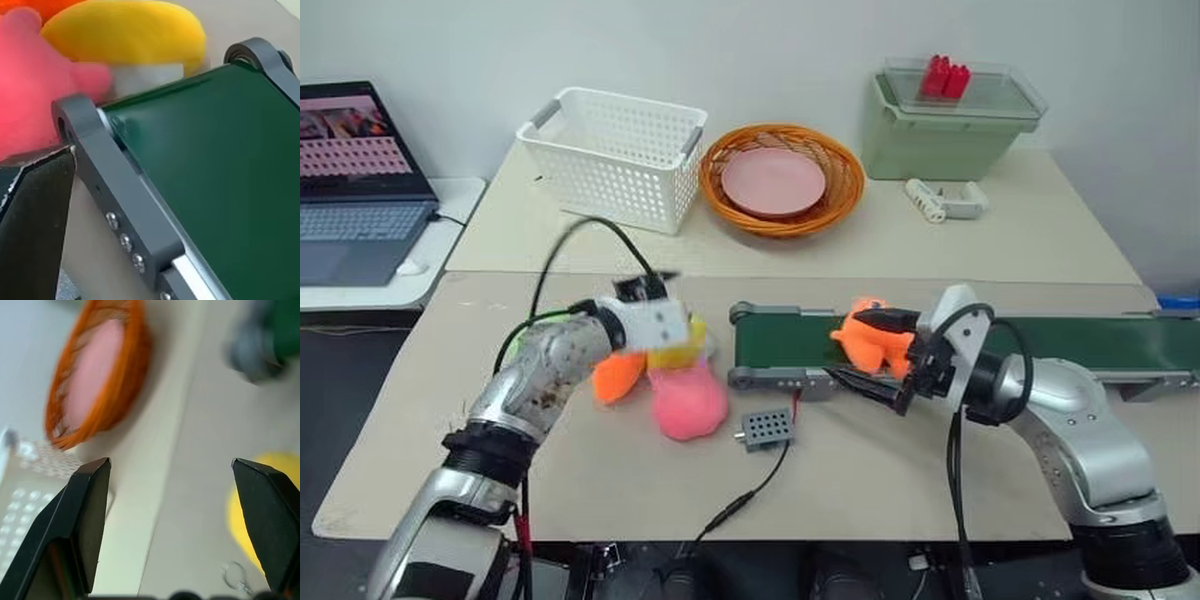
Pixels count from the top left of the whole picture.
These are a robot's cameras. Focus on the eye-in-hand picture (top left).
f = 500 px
distance from camera to the belt @ (x=263, y=177)? Round it.
Answer:
Roughly 0.21 m.
please estimate depth for point (x=114, y=179)
Round it.
Answer:
Roughly 0.21 m.
depth from camera for point (x=69, y=289)
Round it.
Answer:
Roughly 0.22 m.
Between point (x=5, y=73) and point (x=23, y=179), which is further from where the shot was taken?
Answer:
Point (x=5, y=73).
Tell me if point (x=155, y=197) is farther away than point (x=141, y=107).
Answer:
No.
How far into the scene is point (x=47, y=251), counting from the camera? Round it.
Answer:
Roughly 0.08 m.
